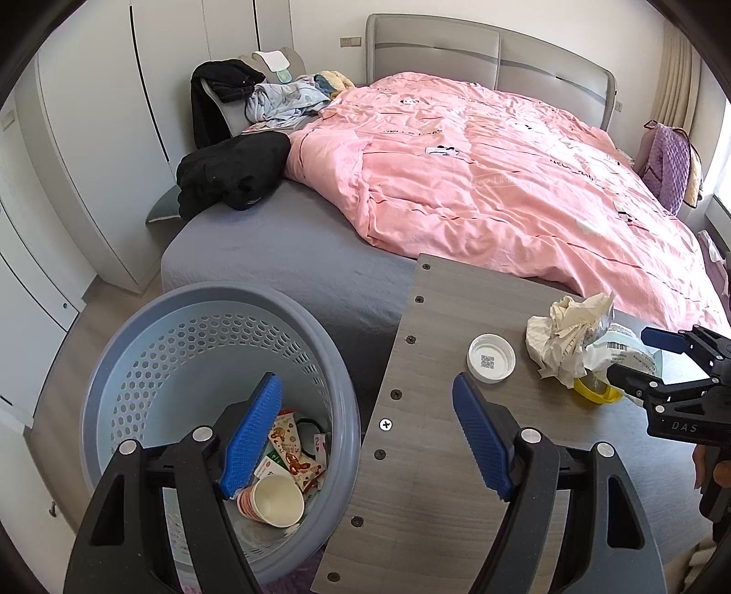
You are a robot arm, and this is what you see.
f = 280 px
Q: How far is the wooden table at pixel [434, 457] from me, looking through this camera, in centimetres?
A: 17.1 cm
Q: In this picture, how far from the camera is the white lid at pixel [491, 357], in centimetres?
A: 21.2 cm
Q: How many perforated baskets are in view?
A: There is one perforated basket.
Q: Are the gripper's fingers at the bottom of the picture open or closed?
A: The gripper is open, with its fingers spread wide apart.
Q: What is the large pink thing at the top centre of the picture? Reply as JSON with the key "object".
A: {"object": "bed cover"}
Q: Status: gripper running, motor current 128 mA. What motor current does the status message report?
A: 128 mA
